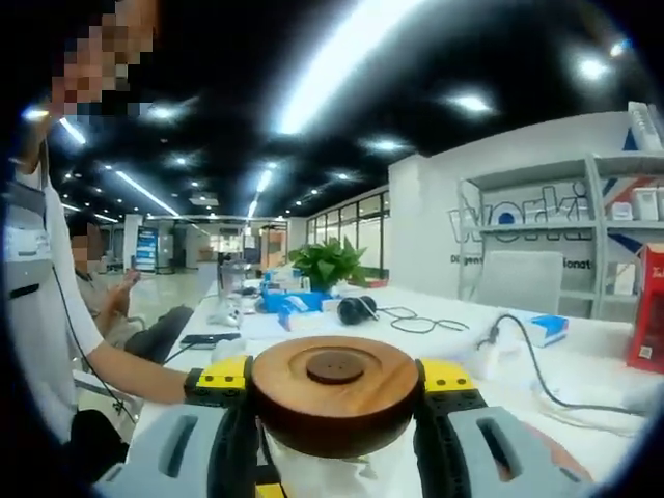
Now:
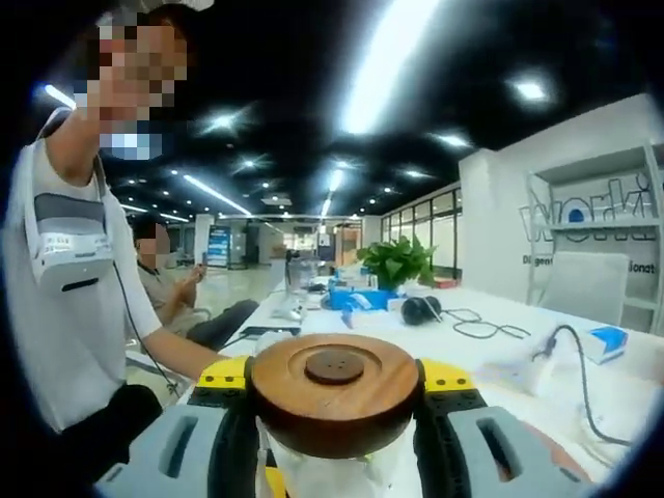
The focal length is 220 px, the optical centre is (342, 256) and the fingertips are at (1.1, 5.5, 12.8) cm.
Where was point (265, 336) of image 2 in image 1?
[222, 344]
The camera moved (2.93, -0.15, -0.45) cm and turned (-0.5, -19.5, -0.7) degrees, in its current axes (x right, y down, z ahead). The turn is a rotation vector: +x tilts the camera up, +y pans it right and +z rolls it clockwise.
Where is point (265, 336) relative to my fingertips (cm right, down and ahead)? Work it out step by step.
Same point in image 1: (222, 344)
Lens distortion: too large to triangulate
Estimated depth ~ 22.8 cm
Right of the camera ~ -8.8 cm
Down from the camera ~ 9.2 cm
From the fingertips = (right, down, depth) - fingertips = (-8.8, 9.2, 22.8) - (1.1, 5.5, 12.8) = (-9.9, 3.7, 10.0) cm
Would the fingertips close on that exact spot? no
